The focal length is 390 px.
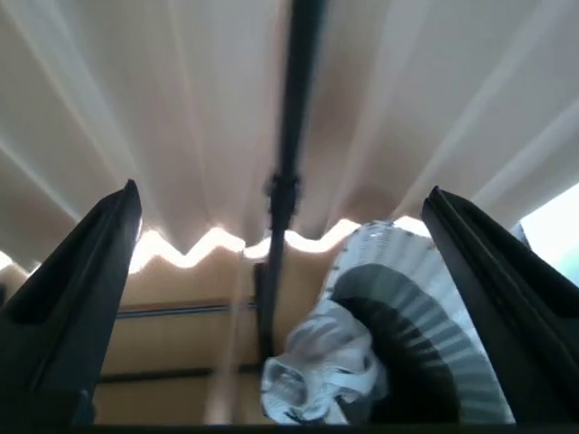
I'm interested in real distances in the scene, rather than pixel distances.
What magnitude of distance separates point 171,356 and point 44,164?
543 millimetres

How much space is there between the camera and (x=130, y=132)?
0.640 metres

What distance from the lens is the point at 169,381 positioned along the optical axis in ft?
3.012

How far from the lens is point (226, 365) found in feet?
3.107

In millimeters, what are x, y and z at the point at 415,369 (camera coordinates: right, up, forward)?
(265, -326, 851)

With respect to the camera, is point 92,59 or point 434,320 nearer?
point 92,59

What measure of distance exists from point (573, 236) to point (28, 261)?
1393 mm

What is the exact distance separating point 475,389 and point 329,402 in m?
0.350

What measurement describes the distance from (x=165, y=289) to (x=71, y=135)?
0.514 meters

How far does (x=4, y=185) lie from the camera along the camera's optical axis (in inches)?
26.71

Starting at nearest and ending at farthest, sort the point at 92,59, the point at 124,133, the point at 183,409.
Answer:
1. the point at 92,59
2. the point at 124,133
3. the point at 183,409

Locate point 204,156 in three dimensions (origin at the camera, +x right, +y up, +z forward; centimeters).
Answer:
(-16.7, 11.8, 74.7)

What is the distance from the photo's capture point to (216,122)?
2.171 ft

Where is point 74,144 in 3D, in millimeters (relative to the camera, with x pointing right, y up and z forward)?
(-364, 123, 625)

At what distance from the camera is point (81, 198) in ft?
2.583

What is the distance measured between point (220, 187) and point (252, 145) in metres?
0.166

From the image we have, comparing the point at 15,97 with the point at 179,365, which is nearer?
the point at 15,97

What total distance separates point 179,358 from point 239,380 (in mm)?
158

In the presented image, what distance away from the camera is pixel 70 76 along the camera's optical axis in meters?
0.498

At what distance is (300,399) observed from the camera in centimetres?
51.7

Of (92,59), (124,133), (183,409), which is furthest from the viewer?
(183,409)

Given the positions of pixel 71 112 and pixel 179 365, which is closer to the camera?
pixel 71 112

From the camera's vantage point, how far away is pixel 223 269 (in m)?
1.035
